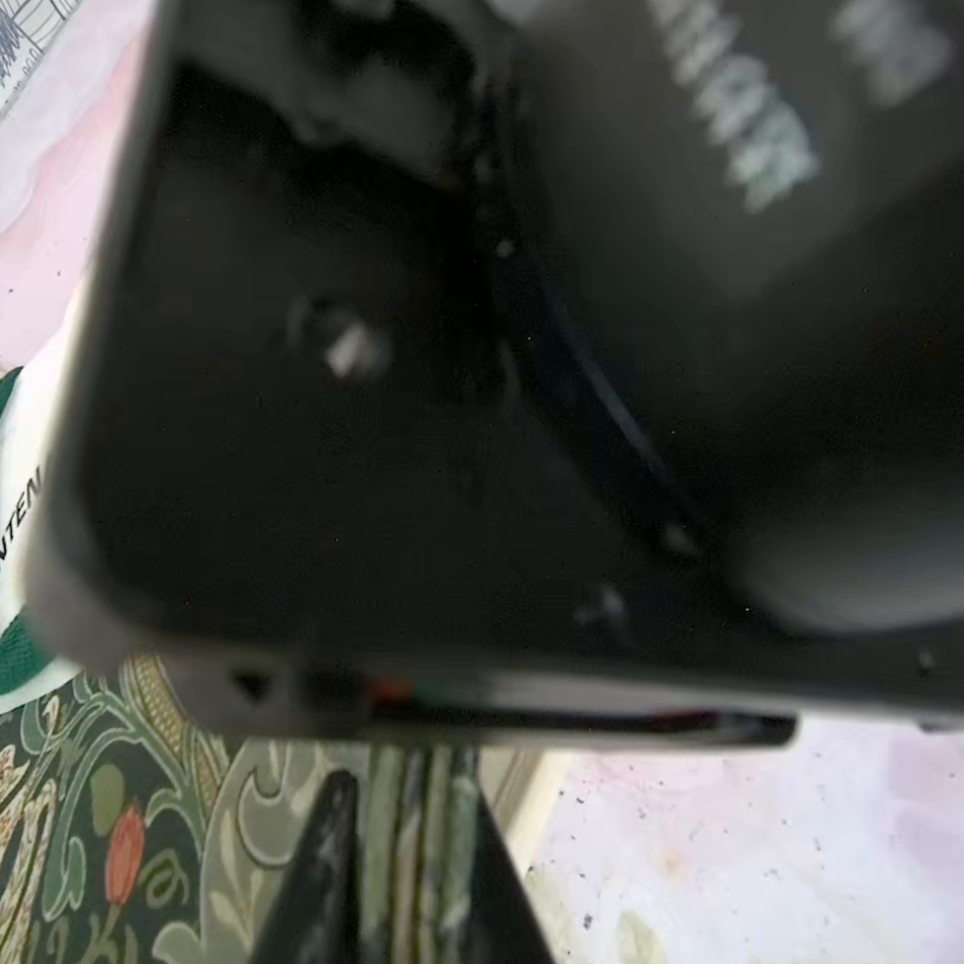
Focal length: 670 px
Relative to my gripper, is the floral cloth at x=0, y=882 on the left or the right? left
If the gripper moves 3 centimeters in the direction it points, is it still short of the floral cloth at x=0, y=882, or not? yes
